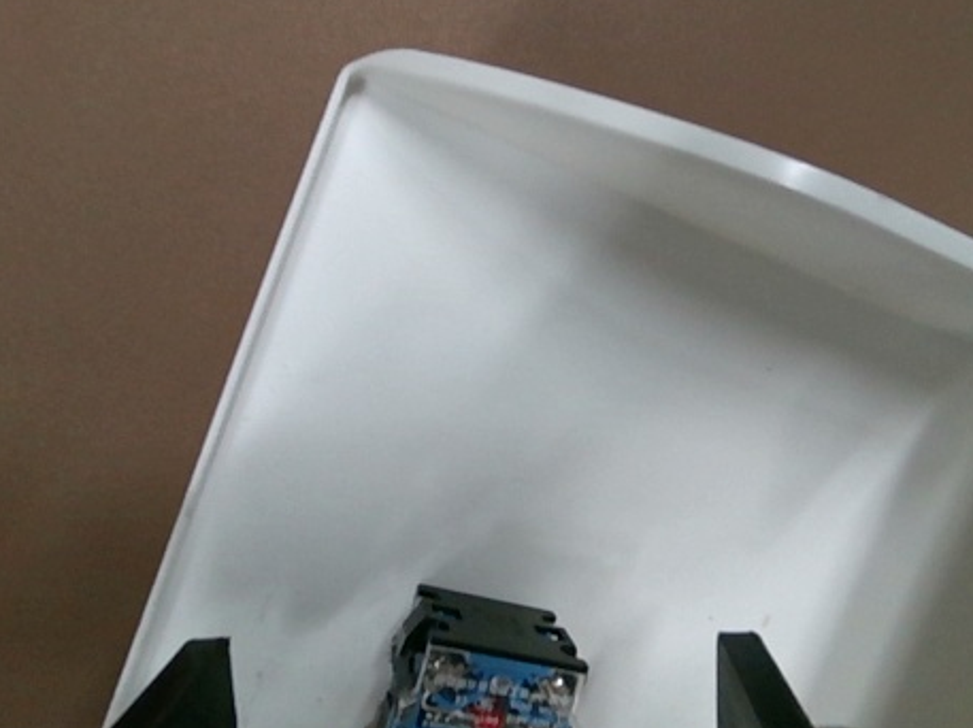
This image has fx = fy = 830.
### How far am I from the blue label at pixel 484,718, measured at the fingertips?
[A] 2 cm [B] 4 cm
[A]

